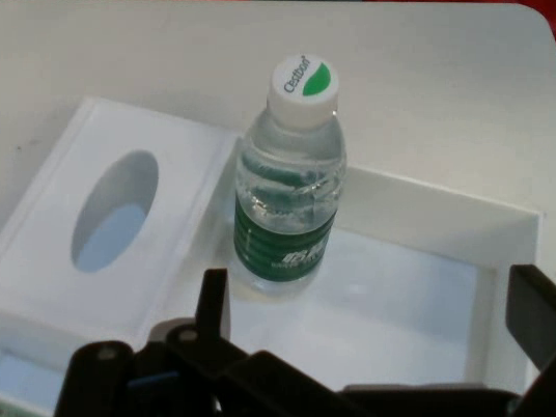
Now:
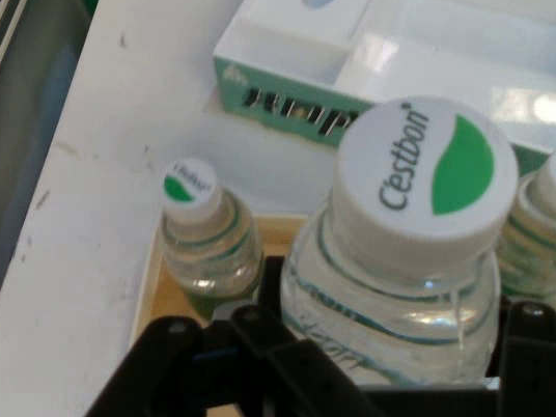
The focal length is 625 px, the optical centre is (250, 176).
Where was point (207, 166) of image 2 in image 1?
out of view
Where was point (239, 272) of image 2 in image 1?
out of view
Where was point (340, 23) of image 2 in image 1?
[125, 302]
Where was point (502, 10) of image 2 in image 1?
[355, 230]
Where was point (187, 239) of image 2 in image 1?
out of view
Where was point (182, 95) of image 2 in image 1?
out of view
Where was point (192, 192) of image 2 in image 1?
out of view
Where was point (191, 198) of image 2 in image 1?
out of view
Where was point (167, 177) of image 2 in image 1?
out of view
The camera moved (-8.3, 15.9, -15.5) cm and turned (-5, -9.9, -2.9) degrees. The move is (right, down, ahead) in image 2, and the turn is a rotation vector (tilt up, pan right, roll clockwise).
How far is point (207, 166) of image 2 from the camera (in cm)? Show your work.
Same point in image 1: out of view, so can't triangulate
Depth by eye ~ 31.8 cm
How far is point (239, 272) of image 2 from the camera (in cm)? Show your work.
Same point in image 1: out of view, so can't triangulate
Depth by eye ~ 36.4 cm
